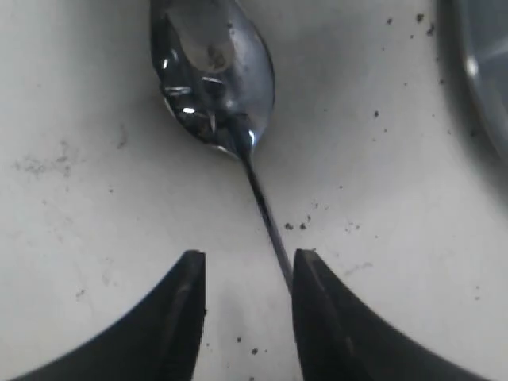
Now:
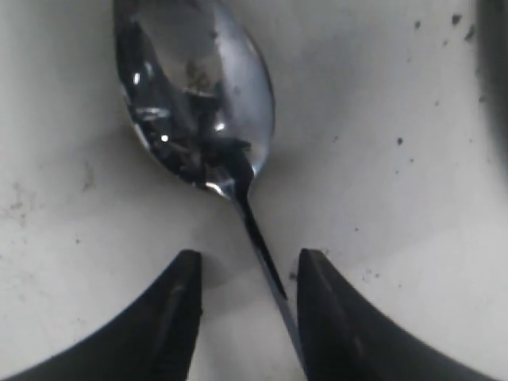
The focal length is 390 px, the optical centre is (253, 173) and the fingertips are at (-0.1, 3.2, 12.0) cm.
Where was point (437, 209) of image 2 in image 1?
[406, 171]
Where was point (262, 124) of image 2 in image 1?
[265, 98]
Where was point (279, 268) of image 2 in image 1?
[277, 220]
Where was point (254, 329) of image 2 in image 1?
[254, 273]
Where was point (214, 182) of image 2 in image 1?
[225, 145]
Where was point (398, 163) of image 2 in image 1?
[374, 132]
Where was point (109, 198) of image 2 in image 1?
[138, 156]
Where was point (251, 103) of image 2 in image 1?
[256, 79]
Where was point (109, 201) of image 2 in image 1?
[137, 158]
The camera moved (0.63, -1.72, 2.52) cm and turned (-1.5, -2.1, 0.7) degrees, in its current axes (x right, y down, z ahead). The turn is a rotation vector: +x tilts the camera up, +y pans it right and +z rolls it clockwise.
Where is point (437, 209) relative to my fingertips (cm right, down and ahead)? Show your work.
Same point in image 1: (406, 171)
Lens distortion: small
With the camera's turn undone = (406, 171) rotated by (1.5, 2.1, -0.7) degrees = (423, 159)
Shift in y = 159 - 209 = -50 px
Pixels from centre = 159 - 173 = -14 px
Depth = (focal length * move down - pixels from centre * move ahead) / shift = (390 * (-1.72) - (-14) * 2.52) / (-50) = (-670.8 - (-35.28)) / (-50) = -635.52 / (-50) = 12.7 cm
Right of the camera = (x - centre x) * depth / focal length = (437 - 253) * 12.7 / 390 = 6.0 cm
Down from the camera = (y - centre y) * depth / focal length = (209 - 173) * 12.7 / 390 = 1.2 cm
Offset = (right, down, depth) - fingertips = (6.0, 1.2, 12.7) - (-0.1, 3.2, 12.0) = (6.1, -2.0, 0.7) cm
Between the fingers? no
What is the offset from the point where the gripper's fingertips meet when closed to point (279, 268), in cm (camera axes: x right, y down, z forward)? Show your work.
Same point in image 1: (277, 220)
Lens distortion: small
With the camera's turn undone = (277, 220) rotated by (1.5, 2.1, -0.7) degrees = (292, 209)
Shift in y = 209 - 268 = -59 px
Pixels from centre = 209 - 173 = 36 px
Depth = (focal length * move down - pixels from centre * move ahead) / shift = (390 * (-1.72) - 36 * 2.52) / (-59) = (-670.8 - 90.72) / (-59) = -761.52 / (-59) = 12.9 cm
Right of the camera = (x - centre x) * depth / focal length = (279 - 253) * 12.9 / 390 = 0.9 cm
Down from the camera = (y - centre y) * depth / focal length = (268 - 173) * 12.9 / 390 = 3.1 cm
Offset = (right, down, depth) - fingertips = (0.9, 3.1, 12.9) - (-0.1, 3.2, 12.0) = (1.0, -0.1, 0.9) cm
Between the fingers? maybe
